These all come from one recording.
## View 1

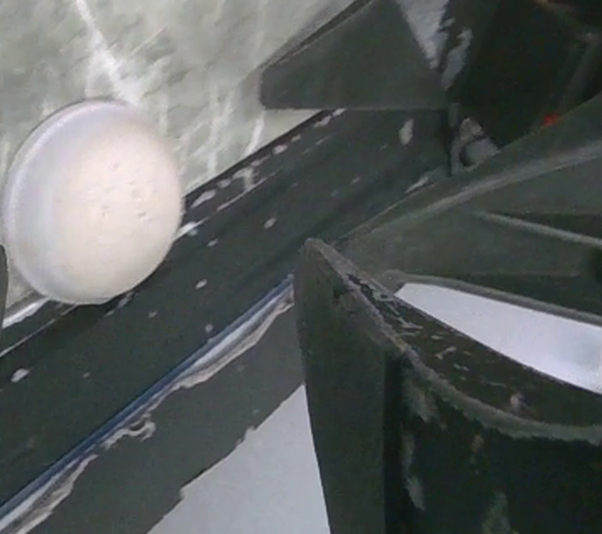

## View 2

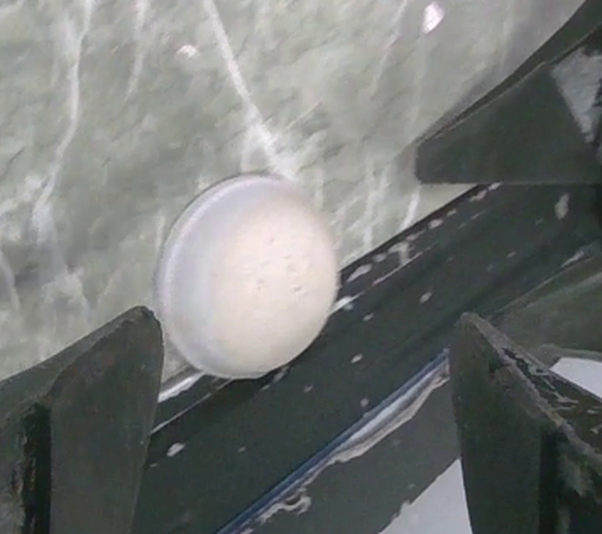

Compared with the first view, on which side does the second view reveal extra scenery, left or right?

left

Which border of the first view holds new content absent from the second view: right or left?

right

